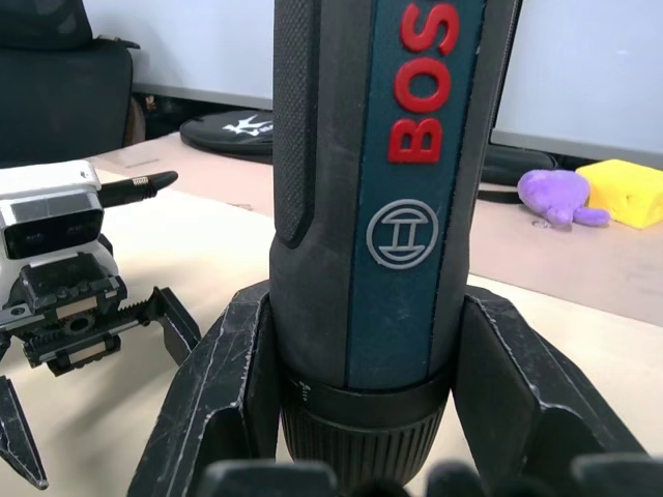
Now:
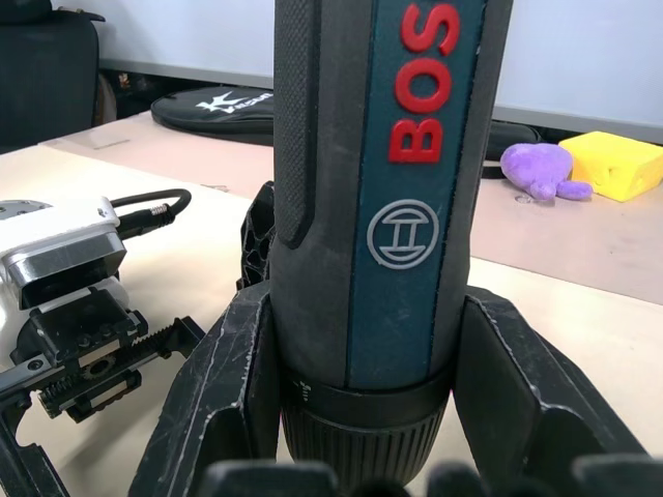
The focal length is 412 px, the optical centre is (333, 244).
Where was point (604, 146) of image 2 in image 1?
[621, 174]
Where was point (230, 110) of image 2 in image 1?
[255, 133]
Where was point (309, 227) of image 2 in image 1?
on the gripper
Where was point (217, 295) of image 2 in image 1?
hidden
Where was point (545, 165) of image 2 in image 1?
[562, 191]
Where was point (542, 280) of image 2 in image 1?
[558, 303]
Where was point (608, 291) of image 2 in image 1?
[625, 316]
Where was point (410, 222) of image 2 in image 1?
moved
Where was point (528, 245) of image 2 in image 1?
[545, 269]
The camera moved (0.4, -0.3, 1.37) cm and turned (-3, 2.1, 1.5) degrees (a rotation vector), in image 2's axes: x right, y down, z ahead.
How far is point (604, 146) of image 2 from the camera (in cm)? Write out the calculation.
In image 1: (621, 174)
Lens distortion: small
With the camera's turn undone = (621, 174) rotated by (3, -2.1, -1.5) degrees = (600, 146)
Shift in x = 600 − 604 = -4 px, too small to triangulate
Depth by eye ≈ 49.5 cm
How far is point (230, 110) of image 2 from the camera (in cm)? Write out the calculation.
In image 1: (255, 133)
Lens distortion: small
With the camera's turn undone = (255, 133) rotated by (3, -2.1, -1.5) degrees = (235, 111)
Shift in x = 235 − 230 = 5 px, too small to triangulate
Depth by eye ≈ 70.1 cm
